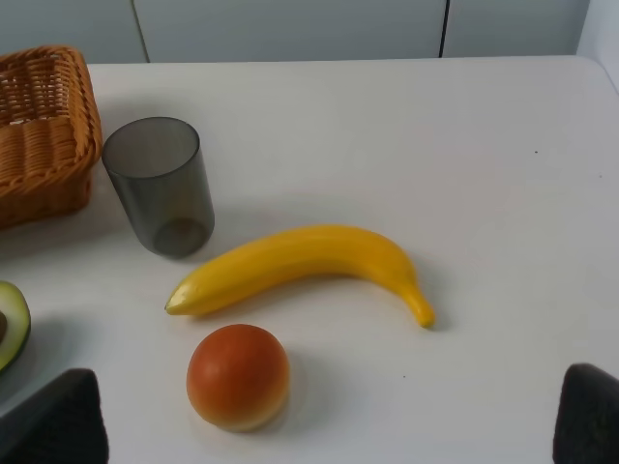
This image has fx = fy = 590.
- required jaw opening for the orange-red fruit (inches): 2.5
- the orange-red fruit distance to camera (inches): 14.0
